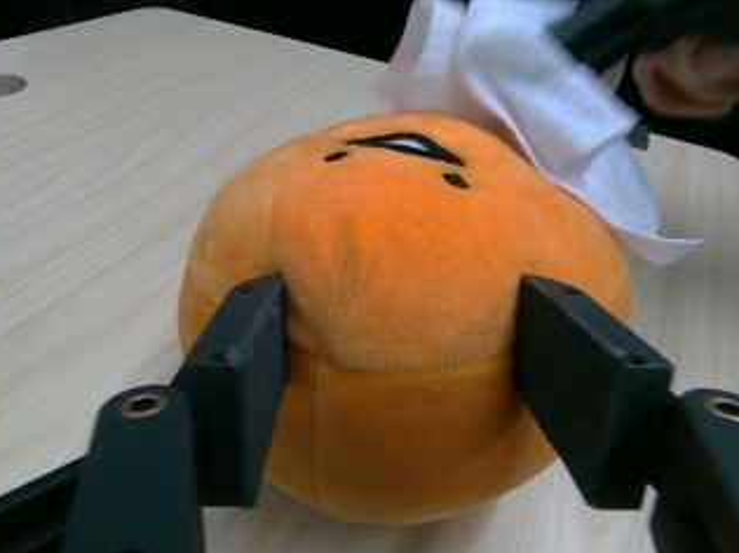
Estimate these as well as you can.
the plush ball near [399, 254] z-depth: 0.090 metres.
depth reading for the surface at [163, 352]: 0.195 metres.
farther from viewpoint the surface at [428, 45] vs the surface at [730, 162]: The surface at [730, 162].
